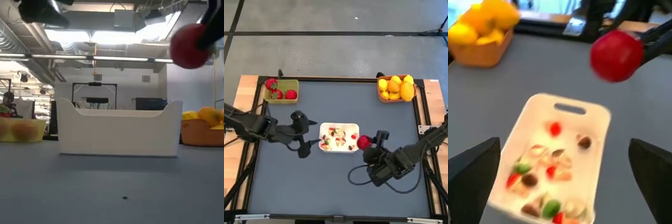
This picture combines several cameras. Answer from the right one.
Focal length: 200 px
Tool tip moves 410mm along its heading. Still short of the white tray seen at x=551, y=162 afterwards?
No
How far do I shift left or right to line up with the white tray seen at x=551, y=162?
3mm to the left
